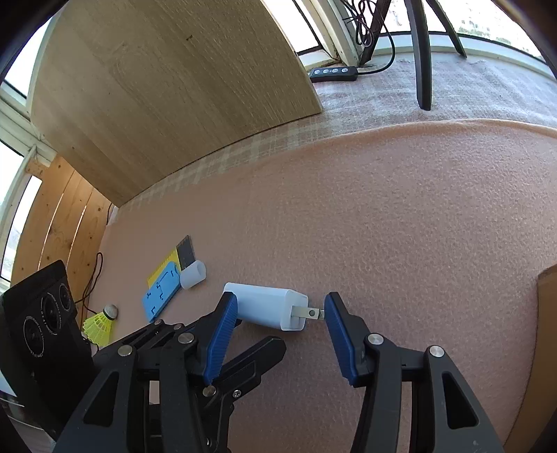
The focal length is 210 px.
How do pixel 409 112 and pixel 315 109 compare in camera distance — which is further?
pixel 315 109

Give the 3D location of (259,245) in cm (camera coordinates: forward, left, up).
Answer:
(17.8, 1.7, -0.3)

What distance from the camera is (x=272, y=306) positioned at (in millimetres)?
114

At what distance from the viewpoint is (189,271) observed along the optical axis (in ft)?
0.634

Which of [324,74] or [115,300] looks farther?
[115,300]

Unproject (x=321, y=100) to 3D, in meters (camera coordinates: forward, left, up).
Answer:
(0.212, -0.050, 0.168)

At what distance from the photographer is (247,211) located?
198mm

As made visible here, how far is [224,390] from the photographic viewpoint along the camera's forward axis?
0.266ft

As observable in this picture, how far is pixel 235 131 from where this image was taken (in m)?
0.244

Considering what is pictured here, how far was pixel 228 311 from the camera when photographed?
3.91 inches

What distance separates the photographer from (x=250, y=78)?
0.177m

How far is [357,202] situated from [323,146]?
0.069 metres

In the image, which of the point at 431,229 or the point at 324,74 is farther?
the point at 324,74

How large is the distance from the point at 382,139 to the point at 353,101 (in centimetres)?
7.5

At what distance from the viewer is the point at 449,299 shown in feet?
0.313

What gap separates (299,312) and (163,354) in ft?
0.245

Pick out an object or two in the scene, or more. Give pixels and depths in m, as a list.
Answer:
- pink foam mat [400,216]: 0.129 m

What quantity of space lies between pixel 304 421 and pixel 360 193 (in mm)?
169
